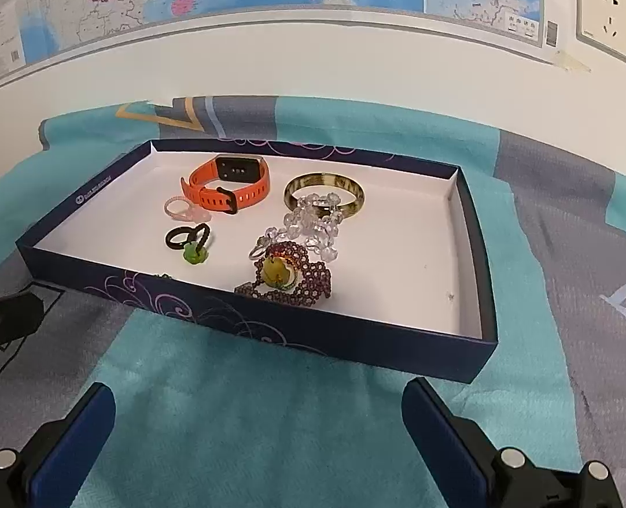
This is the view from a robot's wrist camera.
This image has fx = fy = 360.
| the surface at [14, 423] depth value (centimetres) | 11.6 |
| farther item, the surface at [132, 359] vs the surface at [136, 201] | surface at [136, 201] |
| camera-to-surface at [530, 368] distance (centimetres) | 15.9 |
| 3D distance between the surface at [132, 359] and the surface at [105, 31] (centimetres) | 47.3 |
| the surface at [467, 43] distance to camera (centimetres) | 30.4 |
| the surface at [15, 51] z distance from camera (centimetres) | 39.5 |
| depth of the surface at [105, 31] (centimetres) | 36.8 |
